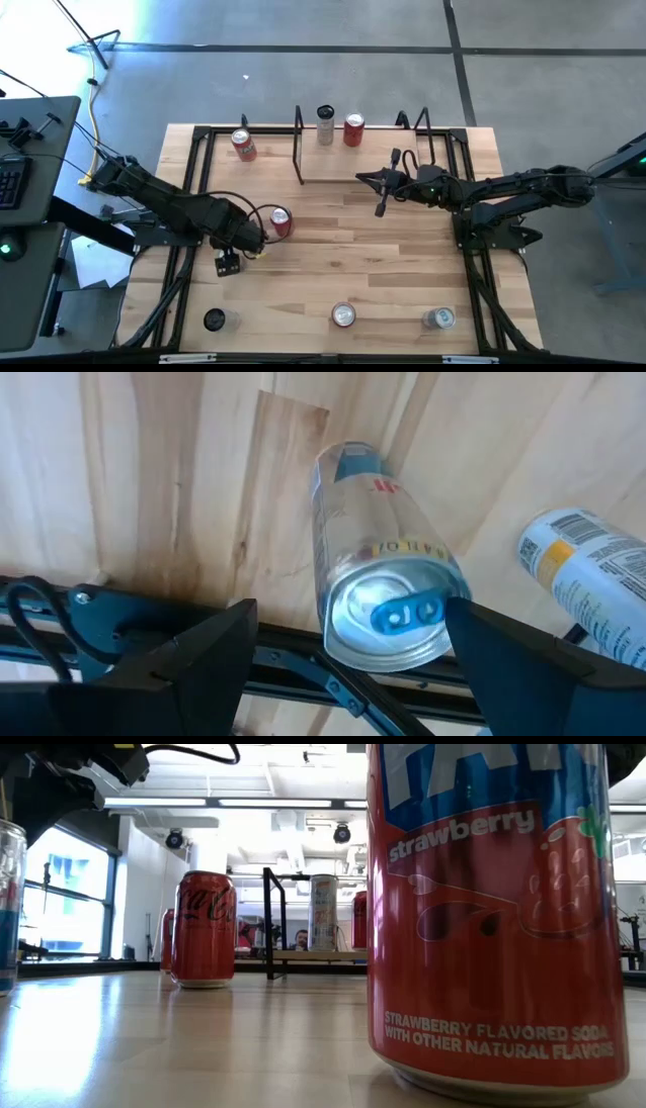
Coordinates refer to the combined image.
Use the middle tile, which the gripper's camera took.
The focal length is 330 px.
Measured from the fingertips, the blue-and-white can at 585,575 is 0.165 m away.
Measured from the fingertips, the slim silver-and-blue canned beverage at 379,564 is 0.020 m away.
